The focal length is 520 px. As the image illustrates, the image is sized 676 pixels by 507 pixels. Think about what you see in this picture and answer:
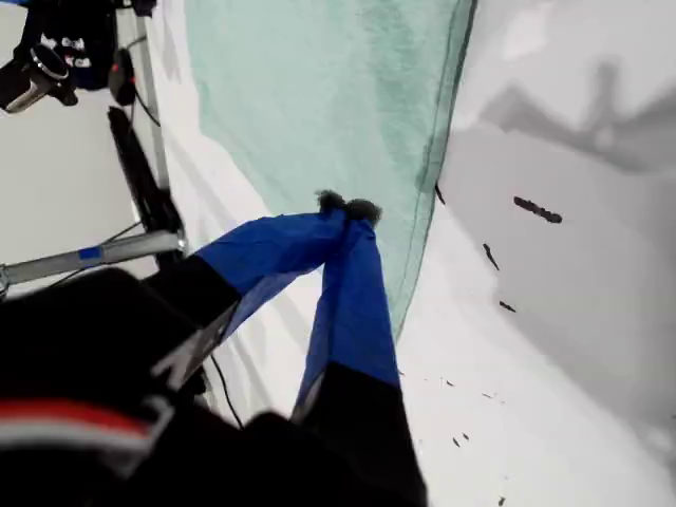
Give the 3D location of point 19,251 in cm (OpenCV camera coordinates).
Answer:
(-59.9, -0.3, 99.4)

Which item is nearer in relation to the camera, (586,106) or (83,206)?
(586,106)

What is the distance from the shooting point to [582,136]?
11.5 centimetres

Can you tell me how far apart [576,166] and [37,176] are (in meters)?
1.040

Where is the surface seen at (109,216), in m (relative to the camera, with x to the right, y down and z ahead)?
(-0.454, -0.076, 1.050)

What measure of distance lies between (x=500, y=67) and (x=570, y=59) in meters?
0.019

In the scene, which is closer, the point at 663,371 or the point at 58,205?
the point at 663,371

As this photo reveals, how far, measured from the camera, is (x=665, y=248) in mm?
107

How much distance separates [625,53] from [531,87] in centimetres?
2.2

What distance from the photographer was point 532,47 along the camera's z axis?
0.120 metres

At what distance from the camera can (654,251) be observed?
0.109m

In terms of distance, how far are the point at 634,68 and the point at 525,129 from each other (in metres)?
0.028

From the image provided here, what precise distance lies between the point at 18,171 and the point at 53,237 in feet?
0.458

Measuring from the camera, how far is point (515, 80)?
4.95 inches

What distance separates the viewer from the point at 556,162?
122 millimetres

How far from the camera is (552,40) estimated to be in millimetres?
116

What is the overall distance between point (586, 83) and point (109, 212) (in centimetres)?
106.6

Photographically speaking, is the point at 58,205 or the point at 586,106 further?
the point at 58,205

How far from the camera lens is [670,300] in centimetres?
10.9

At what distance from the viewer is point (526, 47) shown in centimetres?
12.1

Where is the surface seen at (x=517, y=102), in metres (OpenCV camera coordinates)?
(0.044, -0.037, 0.127)
